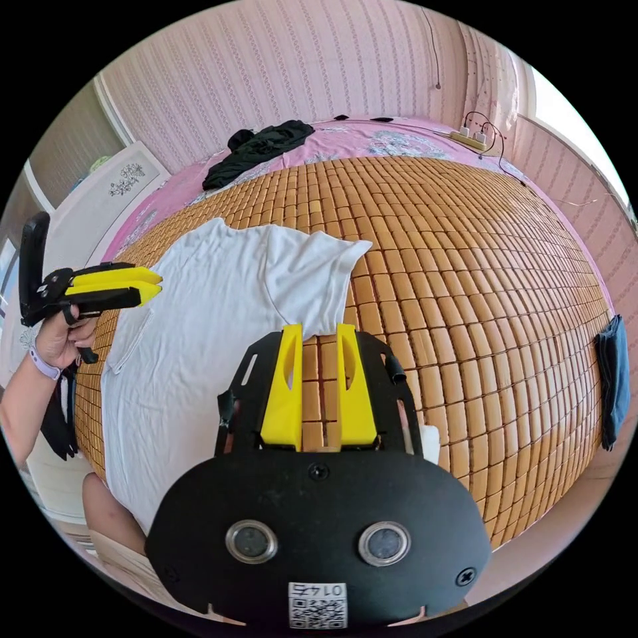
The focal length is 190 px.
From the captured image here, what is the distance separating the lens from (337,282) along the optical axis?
0.205 m

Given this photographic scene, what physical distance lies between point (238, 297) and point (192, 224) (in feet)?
1.069

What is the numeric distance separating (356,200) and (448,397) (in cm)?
30.5

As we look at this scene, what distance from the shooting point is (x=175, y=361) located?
0.205 metres

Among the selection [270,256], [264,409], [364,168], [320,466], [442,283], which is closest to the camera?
[320,466]

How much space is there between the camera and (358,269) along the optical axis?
0.209 metres

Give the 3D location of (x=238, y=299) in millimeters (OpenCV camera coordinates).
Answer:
(-104, -33, 226)

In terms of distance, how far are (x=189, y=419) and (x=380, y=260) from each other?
0.293m

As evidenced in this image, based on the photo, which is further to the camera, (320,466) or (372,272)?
(372,272)

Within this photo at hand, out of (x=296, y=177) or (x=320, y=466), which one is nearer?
(x=320, y=466)

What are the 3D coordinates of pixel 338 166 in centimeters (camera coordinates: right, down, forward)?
(4.4, -37.0, 34.2)

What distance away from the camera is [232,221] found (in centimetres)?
31.3

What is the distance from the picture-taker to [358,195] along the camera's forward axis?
277mm

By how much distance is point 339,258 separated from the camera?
0.213m

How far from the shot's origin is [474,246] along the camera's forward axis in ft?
0.644

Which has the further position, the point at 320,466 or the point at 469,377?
the point at 469,377

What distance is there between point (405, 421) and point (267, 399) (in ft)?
0.180

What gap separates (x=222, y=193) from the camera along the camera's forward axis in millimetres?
404

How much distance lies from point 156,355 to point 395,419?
31.5 centimetres

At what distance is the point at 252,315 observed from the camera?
0.693 feet

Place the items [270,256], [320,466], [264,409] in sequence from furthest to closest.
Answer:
[270,256] > [264,409] > [320,466]

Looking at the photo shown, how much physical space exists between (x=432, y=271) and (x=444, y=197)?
0.661 ft

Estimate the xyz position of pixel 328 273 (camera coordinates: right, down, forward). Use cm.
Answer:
(1.0, -6.0, 21.1)
